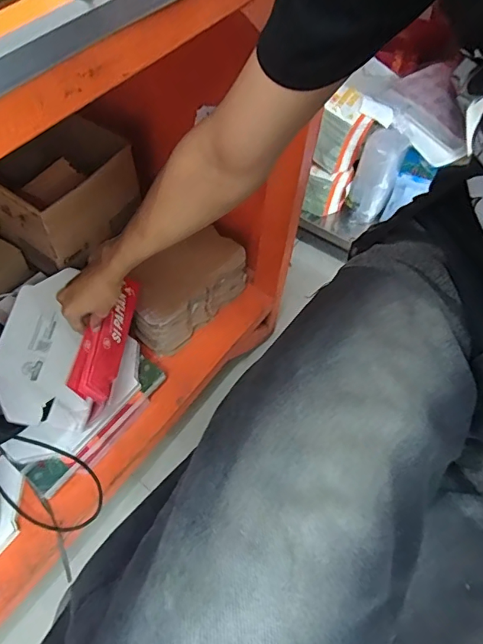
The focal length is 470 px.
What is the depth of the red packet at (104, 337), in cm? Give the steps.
Edges: (126, 279), (84, 399)
Real size ≈ 20.0 cm
Size in the image = sqrt((126 - 84)^2 + (399 - 279)^2) = 127 px
Depth = focal length * real size / size in the image = 470 * 20.0 / 127 = 74.0 cm
